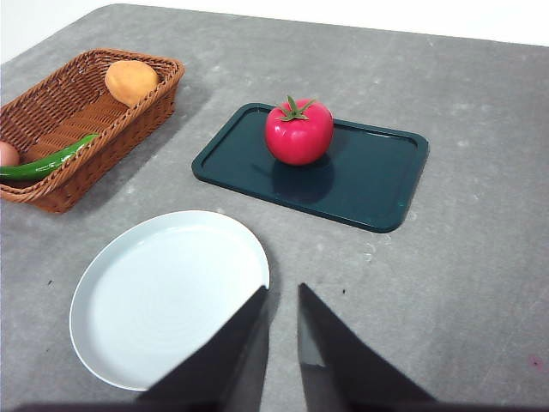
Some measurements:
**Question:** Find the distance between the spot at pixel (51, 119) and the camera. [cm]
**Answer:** 56.3 cm from the camera.

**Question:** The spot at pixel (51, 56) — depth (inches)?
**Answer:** Looks like 29.6 in.

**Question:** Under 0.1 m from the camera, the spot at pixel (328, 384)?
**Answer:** Yes.

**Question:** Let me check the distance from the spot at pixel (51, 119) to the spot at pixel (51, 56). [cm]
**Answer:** About 27.6 cm, straight-line.

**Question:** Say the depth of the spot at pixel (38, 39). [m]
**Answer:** 0.800 m or so.

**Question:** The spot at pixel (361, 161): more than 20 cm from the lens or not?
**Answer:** Yes.

